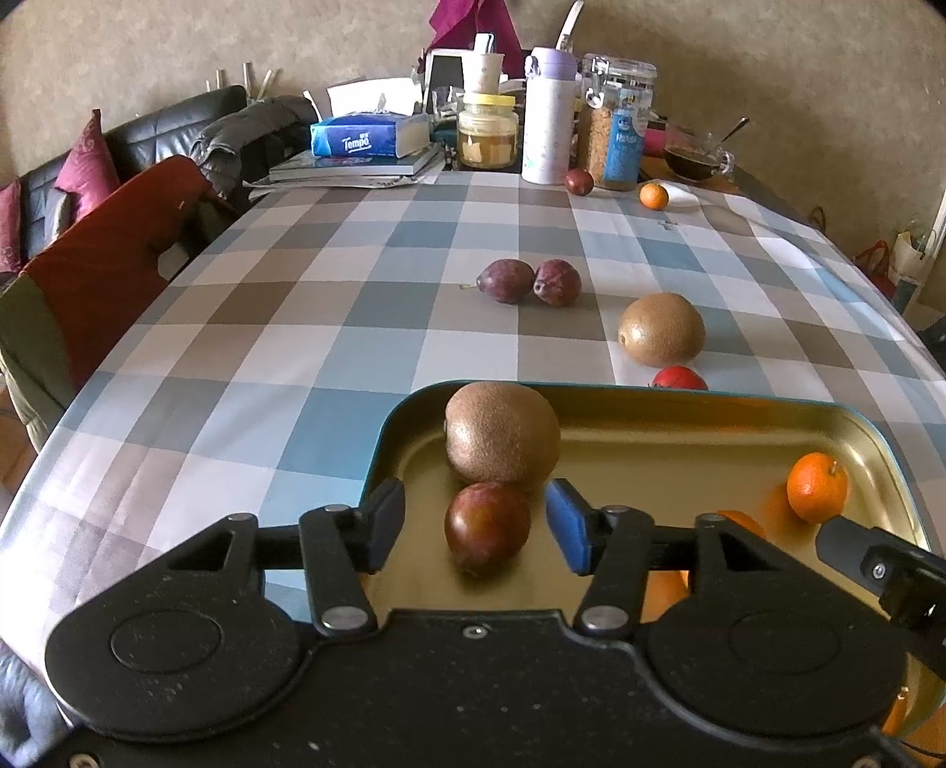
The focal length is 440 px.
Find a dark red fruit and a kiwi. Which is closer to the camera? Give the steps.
Dark red fruit: pixel (504, 281), depth ≈ 31.5 cm
Kiwi: pixel (504, 436), depth ≈ 19.1 cm
Compare the depths: 19.1 < 31.5
Closer to the camera: kiwi
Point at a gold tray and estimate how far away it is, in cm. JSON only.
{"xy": [674, 454], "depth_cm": 22.8}
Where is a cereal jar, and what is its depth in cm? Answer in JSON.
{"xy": [615, 86], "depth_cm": 44.3}
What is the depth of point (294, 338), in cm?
30.3
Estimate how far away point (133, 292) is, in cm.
38.7
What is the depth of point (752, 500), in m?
0.20
